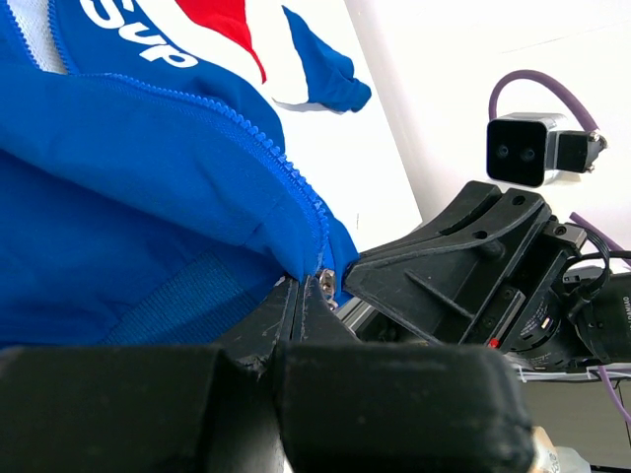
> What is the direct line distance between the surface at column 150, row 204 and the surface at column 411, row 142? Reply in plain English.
Taking depth into account, the surface at column 150, row 204 and the surface at column 411, row 142 are 669 mm apart.
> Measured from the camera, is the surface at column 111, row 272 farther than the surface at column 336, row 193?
no
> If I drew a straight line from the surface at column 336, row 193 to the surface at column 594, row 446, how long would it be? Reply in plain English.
The surface at column 336, row 193 and the surface at column 594, row 446 sit about 3160 mm from each other.
